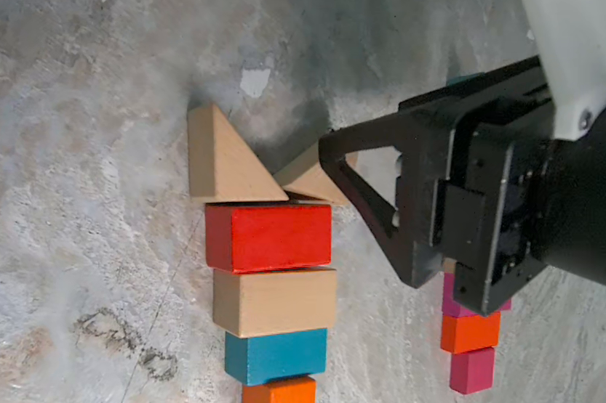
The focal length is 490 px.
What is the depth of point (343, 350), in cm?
30.8
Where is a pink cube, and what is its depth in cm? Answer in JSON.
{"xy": [471, 369], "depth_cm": 35.1}
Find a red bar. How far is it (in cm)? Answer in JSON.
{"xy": [268, 238], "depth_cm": 23.7}
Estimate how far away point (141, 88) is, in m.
0.225
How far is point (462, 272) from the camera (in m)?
0.187
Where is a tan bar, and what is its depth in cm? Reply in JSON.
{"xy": [275, 303], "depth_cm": 24.4}
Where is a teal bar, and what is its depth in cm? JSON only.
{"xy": [275, 354], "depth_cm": 25.2}
